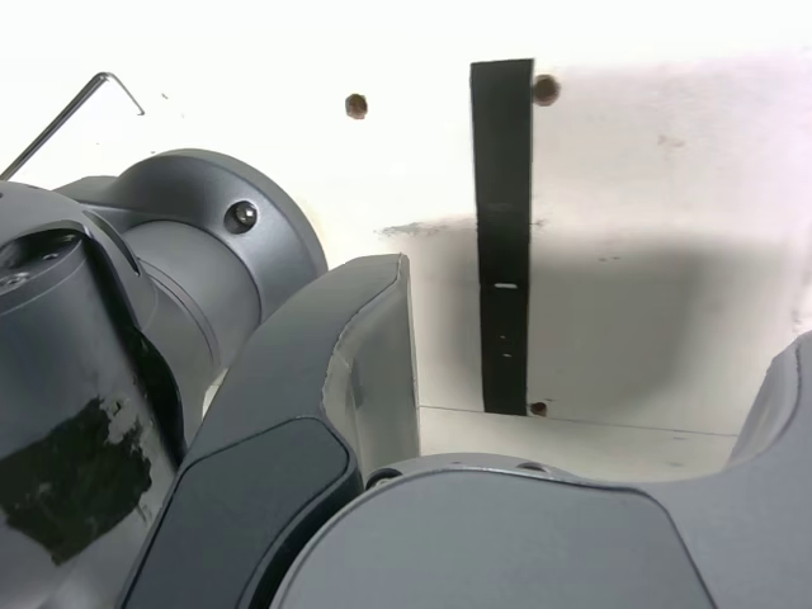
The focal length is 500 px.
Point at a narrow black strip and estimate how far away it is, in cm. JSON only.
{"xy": [500, 83], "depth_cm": 15.9}
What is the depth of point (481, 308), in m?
0.205
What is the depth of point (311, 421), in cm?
7.3
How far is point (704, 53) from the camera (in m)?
0.143
